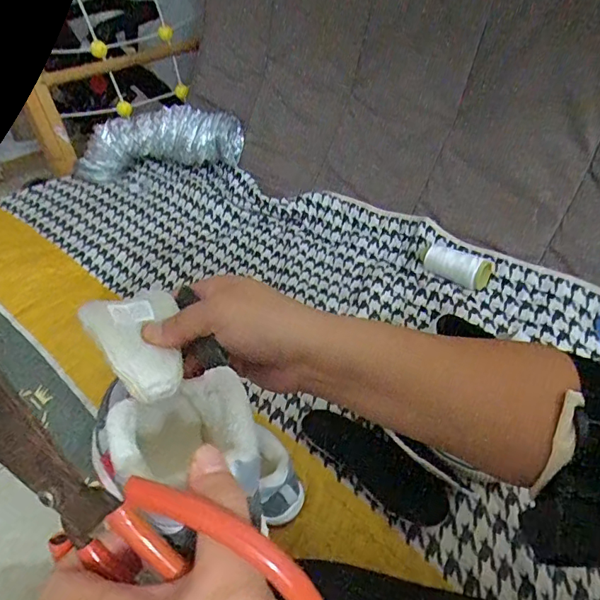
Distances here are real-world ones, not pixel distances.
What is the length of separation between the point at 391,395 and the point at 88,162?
97.7 centimetres

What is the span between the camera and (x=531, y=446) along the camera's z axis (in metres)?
0.285

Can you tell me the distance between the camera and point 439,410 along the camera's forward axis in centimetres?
28.9

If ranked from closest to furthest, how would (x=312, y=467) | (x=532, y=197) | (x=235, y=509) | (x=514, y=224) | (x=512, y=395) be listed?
(x=235, y=509) → (x=512, y=395) → (x=312, y=467) → (x=532, y=197) → (x=514, y=224)

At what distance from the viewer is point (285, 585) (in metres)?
0.168

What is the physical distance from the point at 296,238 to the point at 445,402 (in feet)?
2.216

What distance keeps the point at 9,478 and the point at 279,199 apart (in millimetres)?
750

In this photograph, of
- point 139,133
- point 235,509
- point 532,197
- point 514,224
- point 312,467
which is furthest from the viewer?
point 139,133

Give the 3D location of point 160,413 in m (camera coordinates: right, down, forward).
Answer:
(-0.088, 0.072, 0.311)

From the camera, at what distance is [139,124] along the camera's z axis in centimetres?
104.7

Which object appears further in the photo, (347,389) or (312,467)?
(312,467)

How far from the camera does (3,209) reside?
96.7cm

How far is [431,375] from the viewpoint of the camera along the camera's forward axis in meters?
0.283

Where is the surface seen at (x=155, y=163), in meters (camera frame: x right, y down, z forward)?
(-0.334, -0.315, 1.134)

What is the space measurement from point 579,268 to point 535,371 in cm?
54.0

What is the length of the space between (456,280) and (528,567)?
0.406 metres

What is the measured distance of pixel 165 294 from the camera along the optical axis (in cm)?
82.9

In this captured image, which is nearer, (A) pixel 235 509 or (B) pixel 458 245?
(A) pixel 235 509

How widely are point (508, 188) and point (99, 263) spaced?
2.305 ft

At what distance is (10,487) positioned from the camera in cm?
93.3

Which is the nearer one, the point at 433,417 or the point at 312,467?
the point at 433,417

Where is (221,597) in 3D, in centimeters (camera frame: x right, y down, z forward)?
(-2.7, 10.1, 16.7)

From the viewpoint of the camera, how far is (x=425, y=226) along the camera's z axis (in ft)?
2.716
